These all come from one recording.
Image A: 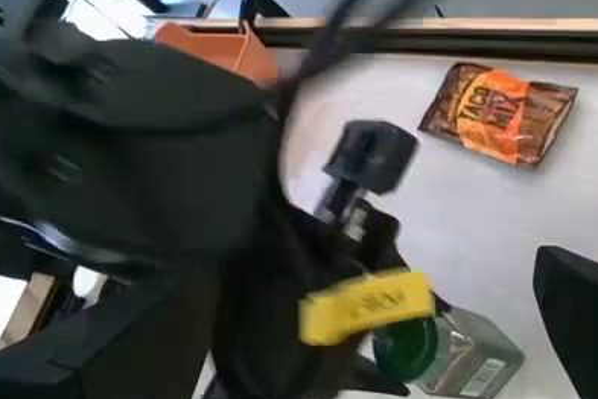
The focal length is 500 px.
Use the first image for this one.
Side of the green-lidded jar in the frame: right.
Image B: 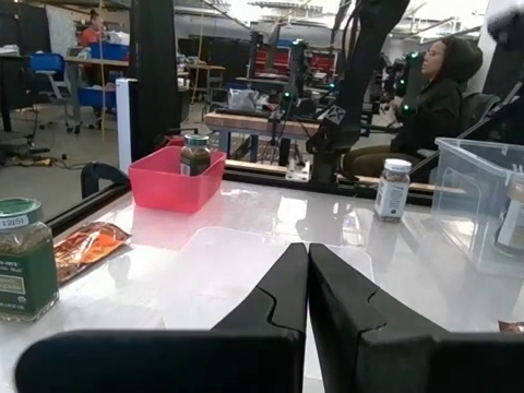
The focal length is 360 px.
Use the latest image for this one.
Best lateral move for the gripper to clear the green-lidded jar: right.
